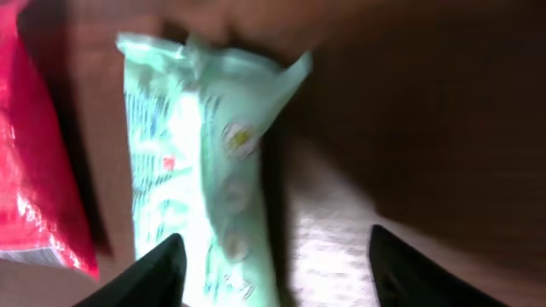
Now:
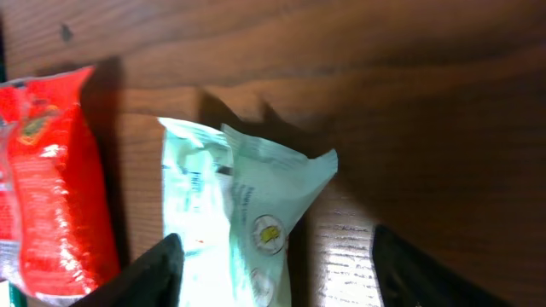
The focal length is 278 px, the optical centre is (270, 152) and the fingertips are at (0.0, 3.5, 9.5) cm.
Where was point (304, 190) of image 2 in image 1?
[272, 97]
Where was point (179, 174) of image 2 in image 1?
[142, 99]
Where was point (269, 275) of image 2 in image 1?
[241, 181]
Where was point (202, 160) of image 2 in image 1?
[166, 83]
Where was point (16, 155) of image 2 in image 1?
out of view
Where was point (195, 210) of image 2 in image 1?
[162, 133]
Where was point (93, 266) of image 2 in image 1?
[56, 216]
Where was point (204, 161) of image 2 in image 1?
[168, 84]
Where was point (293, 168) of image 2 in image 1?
[262, 80]
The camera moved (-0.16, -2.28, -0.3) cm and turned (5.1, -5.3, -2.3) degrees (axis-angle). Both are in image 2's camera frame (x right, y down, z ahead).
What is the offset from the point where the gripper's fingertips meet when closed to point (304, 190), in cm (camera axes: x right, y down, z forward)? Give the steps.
In image 1: (272, 97)
Lens distortion: small
Without the rotation = (272, 97) rotated by (-5.1, 5.3, 2.3) degrees = (299, 123)
Parallax in y = 123 − 190 = -67 px
Pixels from centre = 123 − 152 = -29 px
Depth = (focal length × move down − pixels from centre × move ahead) / parallax = (278 × (-2.28) − (-29) × (-0.3)) / (-67) = (-633.84 − 8.7) / (-67) = -642.54 / (-67) = 9.6 cm
Right of the camera = (x − centre x) × depth / focal length = (304 − 270) × 9.6 / 278 = 1.2 cm
Down from the camera = (y − centre y) × depth / focal length = (190 − 152) × 9.6 / 278 = 1.3 cm
Offset = (right, down, depth) − fingertips = (1.2, 1.3, 9.6) − (0.0, 3.5, 9.5) = (1.2, -2.2, 0.1) cm
Between the fingers? no
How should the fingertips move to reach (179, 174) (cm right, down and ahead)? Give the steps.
In image 1: (142, 99)
Lens distortion: small
Without the rotation = (142, 99) rotated by (-5.1, 5.3, 2.3) degrees = (175, 121)
Parallax in y = 121 − 174 = -53 px
Pixels from centre = 121 − 152 = -31 px
Depth = (focal length × move down − pixels from centre × move ahead) / parallax = (278 × (-2.28) − (-31) × (-0.3)) / (-53) = (-633.84 − 9.3) / (-53) = -643.14 / (-53) = 12.1 cm
Right of the camera = (x − centre x) × depth / focal length = (179 − 270) × 12.1 / 278 = -4.0 cm
Down from the camera = (y − centre y) × depth / focal length = (174 − 152) × 12.1 / 278 = 1.0 cm
Offset = (right, down, depth) − fingertips = (-4.0, 1.0, 12.1) − (0.0, 3.5, 9.5) = (-4.0, -2.5, 2.6) cm
Between the fingers? no
